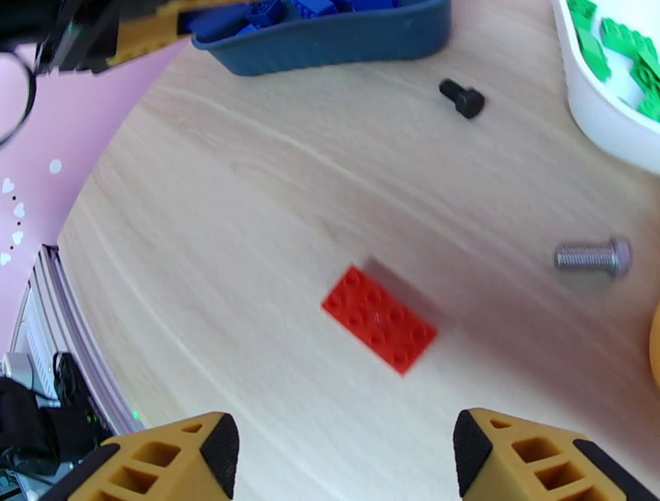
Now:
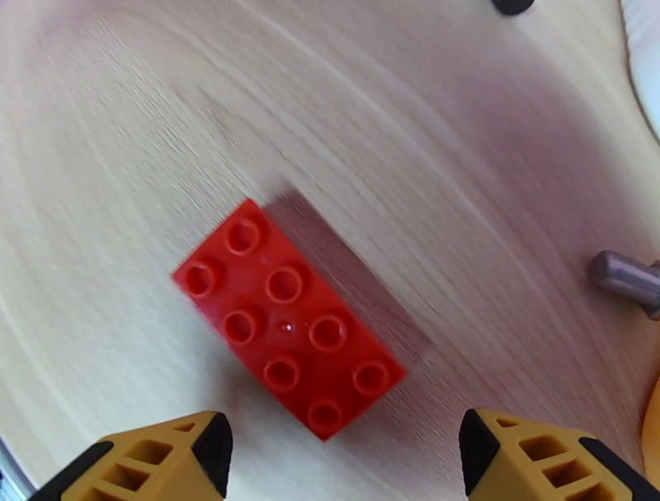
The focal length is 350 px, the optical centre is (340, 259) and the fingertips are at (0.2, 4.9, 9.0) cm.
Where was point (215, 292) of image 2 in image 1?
[342, 306]
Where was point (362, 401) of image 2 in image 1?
[417, 348]
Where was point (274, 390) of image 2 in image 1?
[374, 346]
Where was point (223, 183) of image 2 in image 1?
[337, 260]
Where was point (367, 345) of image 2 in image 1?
[415, 319]
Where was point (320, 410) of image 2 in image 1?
[396, 355]
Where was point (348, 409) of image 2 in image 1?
[410, 353]
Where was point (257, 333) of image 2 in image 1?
[364, 321]
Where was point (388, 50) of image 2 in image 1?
[406, 172]
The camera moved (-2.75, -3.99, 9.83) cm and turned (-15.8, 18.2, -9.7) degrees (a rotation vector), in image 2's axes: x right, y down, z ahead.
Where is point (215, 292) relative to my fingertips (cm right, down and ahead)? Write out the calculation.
Match in image 1: (342, 306)
Lens distortion: small
Without the rotation = (342, 306) rotated by (15.8, -18.2, 9.7) degrees = (227, 198)
Parallax in y = 198 - 292 = -94 px
Pixels from centre = 198 - 259 = -61 px
Depth = (focal length · move down - pixels from centre · move ahead) / parallax = (350 · (-3.99) - (-61) · 9.83) / (-94) = (-1396.5 - (-599.63)) / (-94) = -796.87 / (-94) = 8.5 cm
Right of the camera ≈ -3.2 cm
Down from the camera ≈ 0.9 cm
From the fingertips = (right, down, depth) - fingertips = (-3.2, 0.9, 8.5) - (0.2, 4.9, 9.0) = (-3.4, -4.0, -0.5) cm
Between the fingers? no
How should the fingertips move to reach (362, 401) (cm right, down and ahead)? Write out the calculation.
Match in image 1: (417, 348)
Lens distortion: small
Without the rotation = (417, 348) rotated by (15.8, -18.2, 9.7) degrees = (296, 251)
Parallax in y = 251 - 401 = -150 px
Pixels from centre = 251 - 259 = -8 px
Depth = (focal length · move down - pixels from centre · move ahead) / parallax = (350 · (-3.99) - (-8) · 9.83) / (-150) = (-1396.5 - (-78.64)) / (-150) = -1317.86 / (-150) = 8.8 cm
Right of the camera ≈ 0.6 cm
Down from the camera ≈ 3.8 cm
From the fingertips = (right, down, depth) - fingertips = (0.6, 3.8, 8.8) - (0.2, 4.9, 9.0) = (0.4, -1.1, -0.2) cm
Between the fingers? maybe
